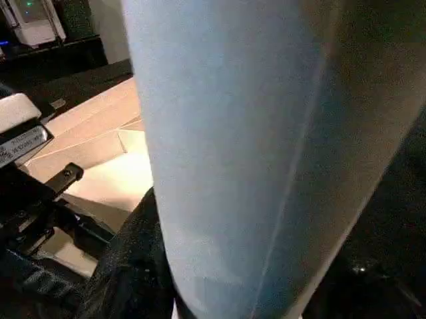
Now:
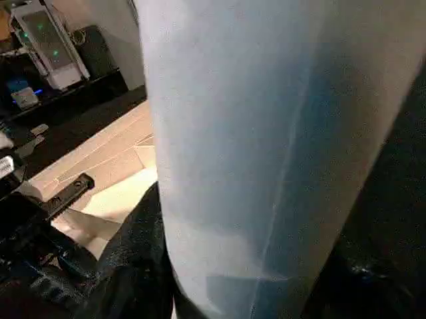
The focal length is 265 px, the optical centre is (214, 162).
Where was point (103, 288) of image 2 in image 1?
on the gripper
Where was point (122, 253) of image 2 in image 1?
on the gripper
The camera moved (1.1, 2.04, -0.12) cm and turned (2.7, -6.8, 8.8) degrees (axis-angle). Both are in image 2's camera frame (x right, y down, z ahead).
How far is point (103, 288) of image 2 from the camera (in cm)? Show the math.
In image 1: it moves with the camera, so can't triangulate
Depth by eye ≈ 5.9 cm
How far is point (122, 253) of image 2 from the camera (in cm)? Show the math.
In image 1: it moves with the camera, so can't triangulate
Depth by eye ≈ 6.7 cm
